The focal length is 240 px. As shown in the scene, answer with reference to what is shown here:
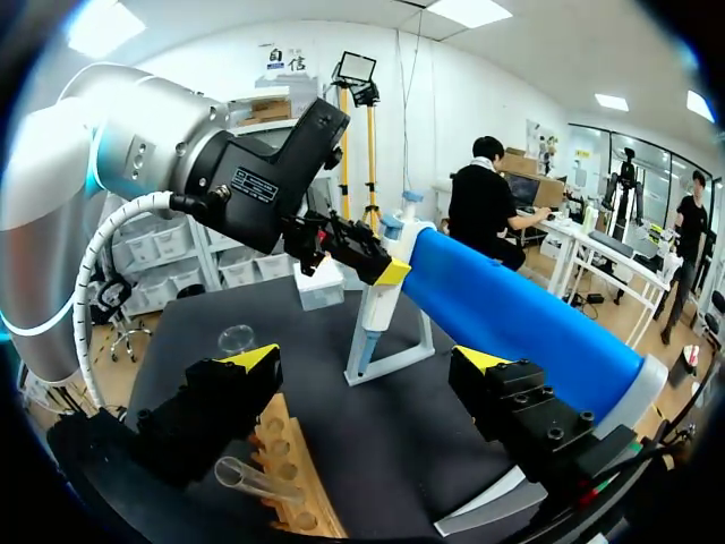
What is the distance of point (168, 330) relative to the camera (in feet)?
1.45

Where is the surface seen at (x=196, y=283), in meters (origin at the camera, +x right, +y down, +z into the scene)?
(-1.416, 0.159, 1.617)

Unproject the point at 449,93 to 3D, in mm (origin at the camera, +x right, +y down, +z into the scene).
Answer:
(981, -2046, 2201)

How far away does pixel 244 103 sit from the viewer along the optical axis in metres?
1.36

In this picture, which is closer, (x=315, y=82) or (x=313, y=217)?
(x=313, y=217)

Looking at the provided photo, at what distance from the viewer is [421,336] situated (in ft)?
1.28

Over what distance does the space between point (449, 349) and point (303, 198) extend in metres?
0.39

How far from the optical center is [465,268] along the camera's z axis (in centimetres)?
16.9

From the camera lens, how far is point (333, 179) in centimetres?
210.9

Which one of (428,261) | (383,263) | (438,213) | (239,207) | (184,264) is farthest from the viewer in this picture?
(438,213)

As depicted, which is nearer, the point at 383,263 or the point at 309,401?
the point at 383,263

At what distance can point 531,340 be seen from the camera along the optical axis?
0.11 meters

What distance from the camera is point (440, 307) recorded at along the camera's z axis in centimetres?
19.0

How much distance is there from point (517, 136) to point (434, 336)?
388.7cm

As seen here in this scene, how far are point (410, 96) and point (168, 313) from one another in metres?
2.72

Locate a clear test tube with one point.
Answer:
(250, 479)

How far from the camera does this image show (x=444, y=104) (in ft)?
7.39

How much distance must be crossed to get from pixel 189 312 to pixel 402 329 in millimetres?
562
